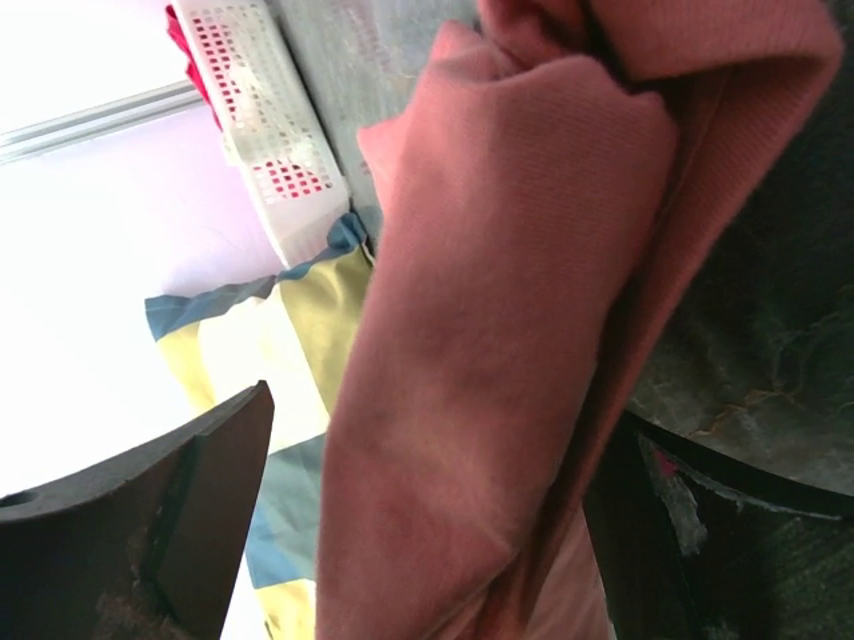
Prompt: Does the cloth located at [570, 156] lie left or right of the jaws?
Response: I'd say right.

